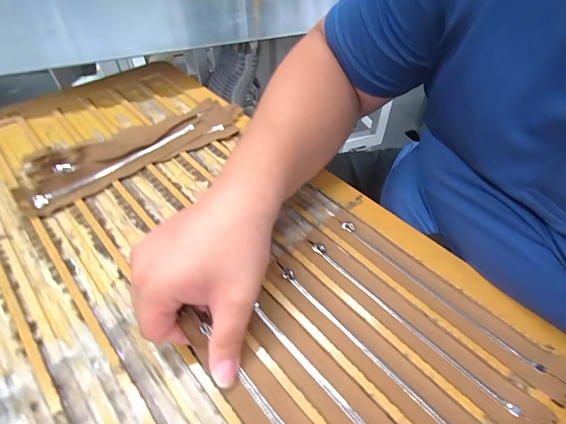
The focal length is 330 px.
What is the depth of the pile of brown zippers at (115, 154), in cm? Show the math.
Endpoints: (16, 199), (234, 105)
True span ~ 28.3 cm
Span in pixels = sqrt((234 - 16)**2 + (199 - 105)**2) = 237 px
Depth = focal length * true span / span in pixels = 330 * 28.3 / 237 = 39.4 cm
